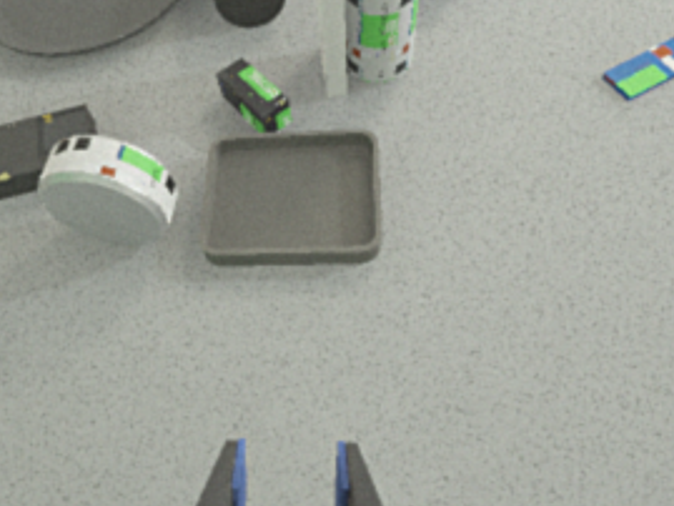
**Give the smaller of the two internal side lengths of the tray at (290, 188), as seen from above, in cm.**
9.5cm

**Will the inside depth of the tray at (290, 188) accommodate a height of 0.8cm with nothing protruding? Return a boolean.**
true

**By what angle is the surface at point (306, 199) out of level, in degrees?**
0 degrees

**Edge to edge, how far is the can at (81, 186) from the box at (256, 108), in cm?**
8.6cm

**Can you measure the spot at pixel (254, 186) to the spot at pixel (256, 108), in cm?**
5.9cm

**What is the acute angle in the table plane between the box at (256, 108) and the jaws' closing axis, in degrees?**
51 degrees

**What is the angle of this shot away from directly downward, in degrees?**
30 degrees

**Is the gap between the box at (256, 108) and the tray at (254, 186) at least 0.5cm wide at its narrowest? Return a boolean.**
true

